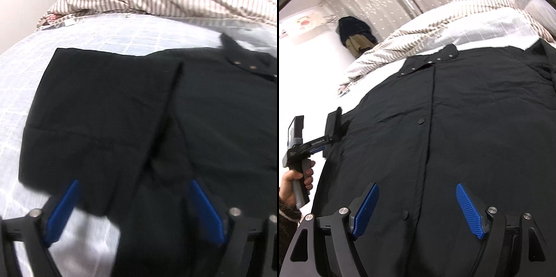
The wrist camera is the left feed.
Q1. How far from the point at (61,206) is the point at (35,200)?
a. 11 cm b. 6 cm
A1. a. 11 cm

Q2. Is the camera closer to the point at (122,231) than to the point at (231,32)?
a. No b. Yes
A2. b. Yes

Q3. camera to the point at (79,215) longer than camera to the point at (61,206)?
a. Yes b. No
A3. a. Yes

Q4. What's the distance between the point at (79,215) and the point at (231,32)?
a. 73 cm b. 243 cm c. 443 cm d. 134 cm
A4. a. 73 cm

Q5. Not the pixel distance, the real one: how far is the point at (204,194) from the point at (122,231)?
a. 8 cm b. 14 cm
A5. a. 8 cm

Q6. Of the point at (204,194) and the point at (248,101), which sits deeper in the scene?
a. the point at (204,194) b. the point at (248,101)
A6. b. the point at (248,101)

Q7. Camera distance of the point at (35,200)?
a. 4 cm b. 15 cm c. 8 cm d. 2 cm
A7. b. 15 cm

